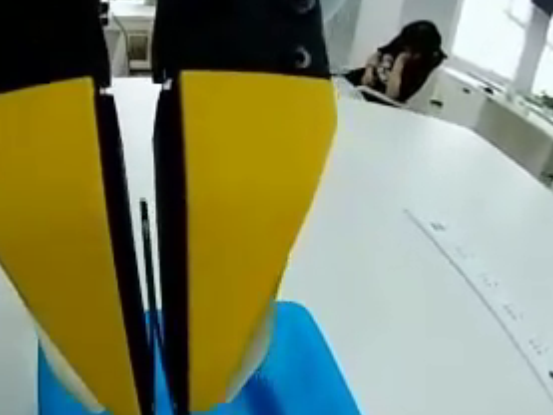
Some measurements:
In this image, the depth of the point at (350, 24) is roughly 415.4 centimeters.
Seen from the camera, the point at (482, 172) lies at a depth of 70.7 centimeters.
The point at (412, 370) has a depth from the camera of 25.2 centimeters.
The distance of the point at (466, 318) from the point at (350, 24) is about 439.5 centimeters.
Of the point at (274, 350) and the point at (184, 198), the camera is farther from the point at (274, 350).
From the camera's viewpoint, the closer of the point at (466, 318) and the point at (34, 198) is the point at (34, 198).
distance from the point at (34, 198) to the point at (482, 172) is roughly 77.9 centimeters
